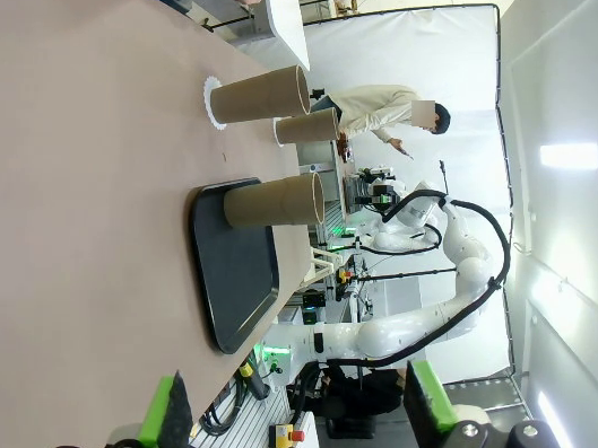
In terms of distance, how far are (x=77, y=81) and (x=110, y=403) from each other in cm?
32.5

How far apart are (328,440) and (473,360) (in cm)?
166.7

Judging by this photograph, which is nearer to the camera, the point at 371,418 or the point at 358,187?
the point at 358,187

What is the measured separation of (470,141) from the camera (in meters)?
3.26

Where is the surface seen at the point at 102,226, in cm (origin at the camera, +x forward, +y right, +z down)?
(38.7, -20.0, 0.2)

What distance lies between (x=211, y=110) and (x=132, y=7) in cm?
24.5

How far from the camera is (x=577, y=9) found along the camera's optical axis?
2154mm

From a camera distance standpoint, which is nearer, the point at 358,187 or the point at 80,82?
the point at 80,82

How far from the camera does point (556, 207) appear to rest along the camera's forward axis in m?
3.05

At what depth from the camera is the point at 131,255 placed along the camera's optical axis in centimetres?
42.9

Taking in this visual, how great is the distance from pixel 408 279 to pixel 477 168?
133.3cm

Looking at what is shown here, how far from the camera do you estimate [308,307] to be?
270.2cm

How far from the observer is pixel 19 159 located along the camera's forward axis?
284 millimetres

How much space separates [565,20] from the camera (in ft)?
7.74

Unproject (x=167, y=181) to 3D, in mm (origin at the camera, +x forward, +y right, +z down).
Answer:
(522, -173, -57)

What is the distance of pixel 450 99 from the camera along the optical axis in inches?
122.46

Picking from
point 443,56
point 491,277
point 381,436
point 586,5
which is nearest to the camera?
point 491,277
